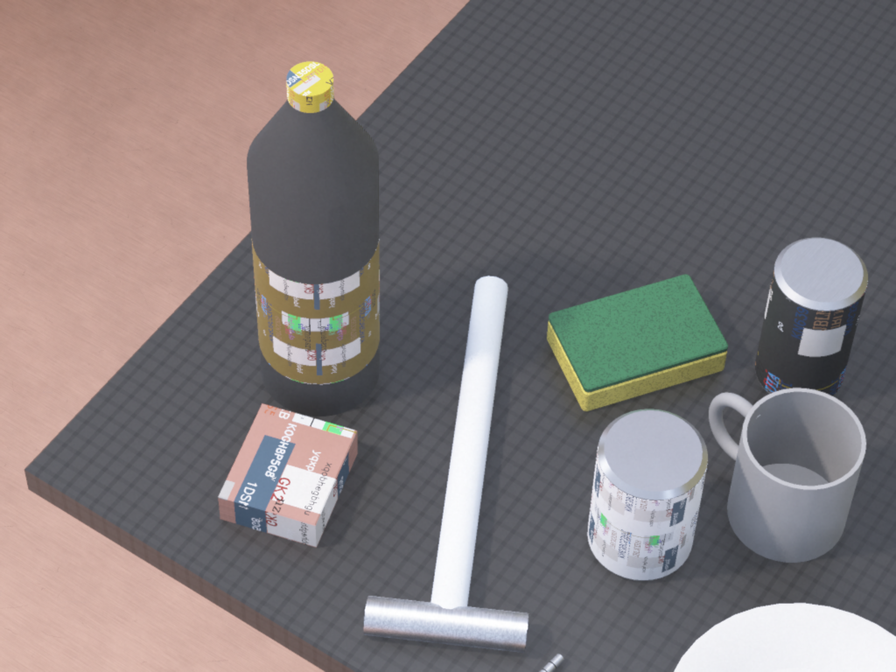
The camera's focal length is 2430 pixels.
- Check: the mug near (795,454) nearer than 4ft to camera?
- no
- What distance is pixel (743,483) from the camera at (feet)? No need to be exact.
- 5ft
- Estimate the distance between the camera and the box near (288,475). (Unit: feet) No need to be exact.
- 6ft
- Checking: how far is the can near (811,316) from my camera right now (feet)? No need to be exact.
- 6ft
- Which of these two is further from the camera: pixel (484,308), pixel (271,102)?
- pixel (271,102)
- What's the distance from my viewpoint to pixel (290,528) (feet)? No need to be exact.
- 6ft
- Depth estimate for the sponge near (636,342), please. (Unit: feet) No need to be exact.
- 6ft
- Compute the depth of pixel (860,437) in camera coordinates. (Unit: feet) No need to be exact.
- 5ft
